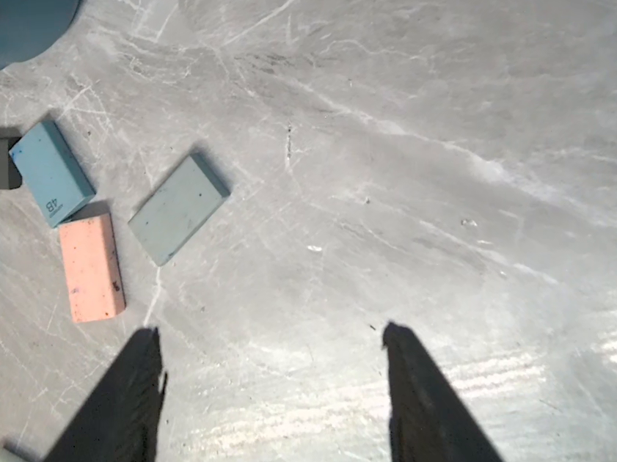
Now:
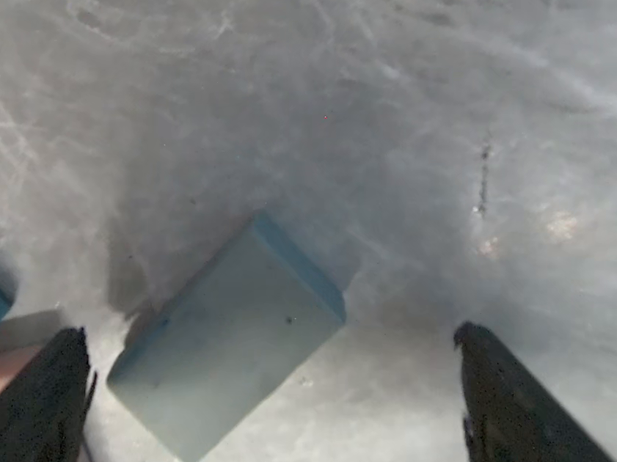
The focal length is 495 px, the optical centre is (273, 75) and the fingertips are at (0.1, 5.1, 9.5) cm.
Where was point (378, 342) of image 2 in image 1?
[246, 219]
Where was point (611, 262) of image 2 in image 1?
[345, 183]
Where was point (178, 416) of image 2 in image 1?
[155, 239]
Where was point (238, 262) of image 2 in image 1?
[183, 169]
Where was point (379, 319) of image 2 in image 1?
[246, 208]
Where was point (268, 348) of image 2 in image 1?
[191, 207]
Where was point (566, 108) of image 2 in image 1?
[322, 110]
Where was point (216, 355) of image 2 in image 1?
[171, 210]
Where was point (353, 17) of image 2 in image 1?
[236, 69]
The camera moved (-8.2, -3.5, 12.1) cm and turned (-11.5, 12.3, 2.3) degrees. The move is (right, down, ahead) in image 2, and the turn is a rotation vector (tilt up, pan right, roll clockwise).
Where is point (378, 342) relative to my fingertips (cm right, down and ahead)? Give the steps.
In image 1: (246, 219)
Lens distortion: small
With the camera's turn undone = (246, 219) rotated by (11.5, -12.3, -2.3) degrees = (143, 122)
Shift in x = 143 - 378 = -235 px
Pixels from centre = 143 - 273 = -130 px
Depth = (focal length * move right - pixels from centre * move ahead) / shift = (495 * (-8.2) - (-130) * 12.1) / (-235) = (-4059 - (-1573)) / (-235) = -2486 / (-235) = 10.6 cm
Right of the camera ≈ 2.2 cm
Down from the camera ≈ 5.4 cm
Offset = (right, down, depth) - fingertips = (2.2, 5.4, 10.6) - (0.1, 5.1, 9.5) = (2.1, 0.3, 1.1) cm
Between the fingers? maybe
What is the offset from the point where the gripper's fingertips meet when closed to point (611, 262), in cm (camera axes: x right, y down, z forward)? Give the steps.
In image 1: (345, 183)
Lens distortion: small
With the camera's turn undone = (345, 183) rotated by (11.5, -12.3, -2.3) degrees = (240, 80)
Shift in x = 240 - 611 = -371 px
Pixels from centre = 240 - 273 = -33 px
Depth = (focal length * move right - pixels from centre * move ahead) / shift = (495 * (-8.2) - (-33) * 12.1) / (-371) = (-4059 - (-399.3)) / (-371) = -3659.7 / (-371) = 9.9 cm
Right of the camera ≈ 6.8 cm
Down from the camera ≈ 3.5 cm
Offset = (right, down, depth) - fingertips = (6.8, 3.5, 9.9) - (0.1, 5.1, 9.5) = (6.7, -1.6, 0.4) cm
Between the fingers? no
